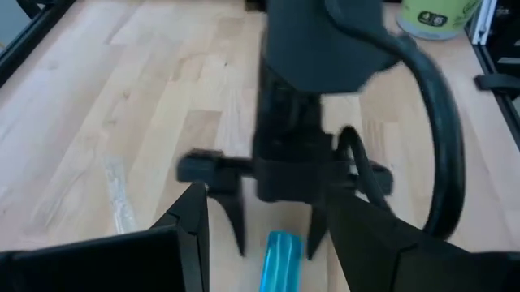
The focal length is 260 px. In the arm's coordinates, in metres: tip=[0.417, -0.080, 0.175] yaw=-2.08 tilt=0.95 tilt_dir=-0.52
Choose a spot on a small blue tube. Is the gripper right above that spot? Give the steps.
Small blue tube: at (280, 274)
Where the gripper would land: (273, 267)
Gap right in the picture ≈ 0.007 m
Gap up in the picture ≈ -0.006 m
Picture right, in the arm's axes = (cos(yaw), sin(yaw)) = (cos(-2.08), sin(-2.08)) = (-0.487, -0.873)
Picture up, in the arm's axes = (-sin(yaw), cos(yaw)) = (0.873, -0.487)
Move = gap right · picture right + gap up · picture up = 0.007 · (-0.487, -0.873) + (-0.006) · (0.873, -0.487) = (-0.009, -0.003) m
New position = tip + move = (0.417, -0.080) + (-0.009, -0.003) = (0.408, -0.083) m
Distance to move = √((-0.009)² + (-0.003)²) = 0.009 m
Lined up (within 0.02 m)? 0.009 < 0.02, so yes
